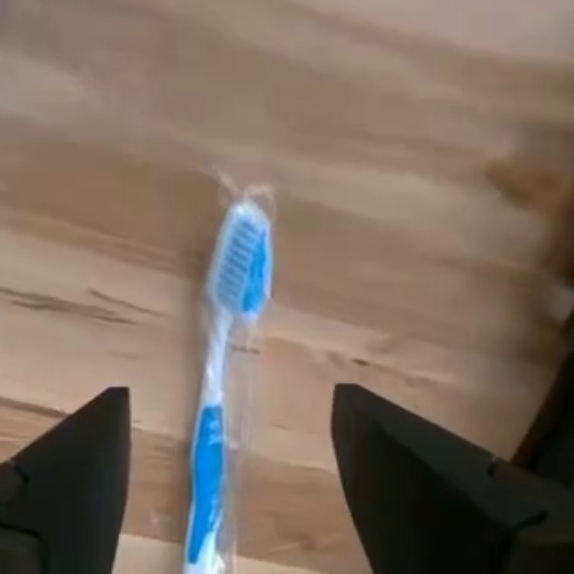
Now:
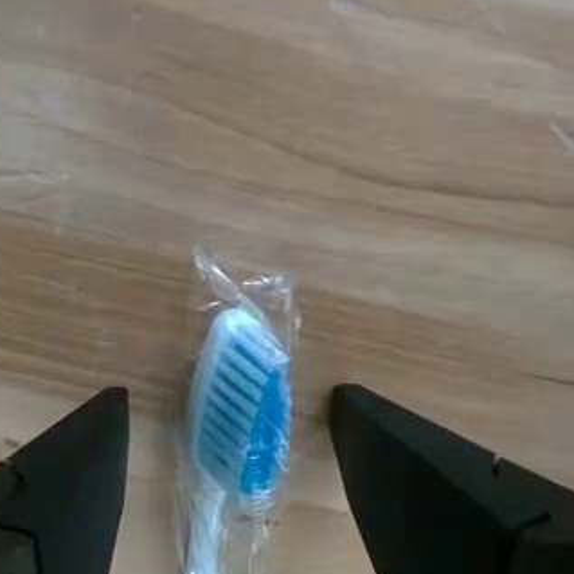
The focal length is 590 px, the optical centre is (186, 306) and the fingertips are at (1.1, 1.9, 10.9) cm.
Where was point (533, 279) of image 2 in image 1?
[416, 194]
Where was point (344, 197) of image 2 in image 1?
[304, 140]
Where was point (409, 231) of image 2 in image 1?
[342, 161]
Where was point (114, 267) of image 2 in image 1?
[168, 178]
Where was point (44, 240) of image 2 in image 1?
[126, 162]
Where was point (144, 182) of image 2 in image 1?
[189, 128]
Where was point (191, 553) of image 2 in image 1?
[208, 357]
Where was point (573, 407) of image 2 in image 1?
[440, 276]
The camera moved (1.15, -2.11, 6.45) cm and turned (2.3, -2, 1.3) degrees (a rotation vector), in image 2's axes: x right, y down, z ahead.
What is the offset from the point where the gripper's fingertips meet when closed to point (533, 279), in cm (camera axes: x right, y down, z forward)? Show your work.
Same point in image 1: (416, 194)
Lens distortion: small
Without the rotation = (416, 194) rotated by (-2.3, 2, -1.3) degrees = (436, 212)
Shift in x = 436 − 533 = -97 px
Pixels from centre = 436 − 186 = 250 px
Depth = (focal length × move right − pixels from centre × move ahead) / shift = (590 × 1.15 − 250 × 6.45) / (-97) = (678.5 − 1612.5) / (-97) = -934 / (-97) = 9.6 cm
Right of the camera = (x − centre x) × depth / focal length = (533 − 186) × 9.6 / 590 = 5.6 cm
Down from the camera = (y − centre y) × depth / focal length = (279 − 306) × 9.6 / 590 = -0.4 cm
From the fingertips = (right, down, depth) − fingertips = (5.6, -0.4, 9.6) − (1.1, 1.9, 10.9) = (4.5, -2.3, -1.3) cm
Between the fingers? no
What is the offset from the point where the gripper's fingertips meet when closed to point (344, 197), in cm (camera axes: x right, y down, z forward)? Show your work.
Same point in image 1: (304, 140)
Lens distortion: small
Without the rotation = (304, 140) rotated by (-2.3, 2, -1.3) degrees = (321, 161)
Shift in y = 161 − 197 = -36 px
Pixels from centre = 161 − 306 = -145 px
Depth = (focal length × move down − pixels from centre × move ahead) / shift = (590 × (-2.11) − (-145) × 6.45) / (-36) = (-1244.9 − (-935.25)) / (-36) = -309.65 / (-36) = 8.6 cm
Right of the camera = (x − centre x) × depth / focal length = (344 − 186) × 8.6 / 590 = 2.3 cm
Down from the camera = (y − centre y) × depth / focal length = (197 − 306) × 8.6 / 590 = -1.6 cm
From the fingertips = (right, down, depth) − fingertips = (2.3, -1.6, 8.6) − (1.1, 1.9, 10.9) = (1.2, -3.5, -2.3) cm
Between the fingers? no
